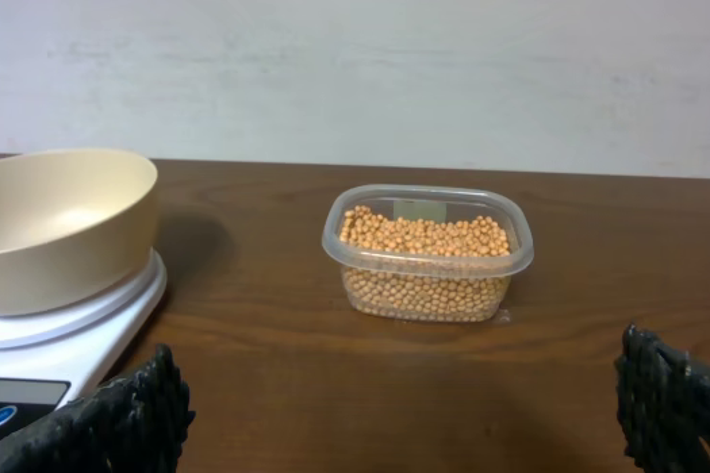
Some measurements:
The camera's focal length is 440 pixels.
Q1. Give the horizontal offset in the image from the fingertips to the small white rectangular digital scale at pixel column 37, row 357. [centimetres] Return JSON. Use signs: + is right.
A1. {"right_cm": -23.0}

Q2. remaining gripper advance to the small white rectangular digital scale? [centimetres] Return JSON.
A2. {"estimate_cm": 14.9}

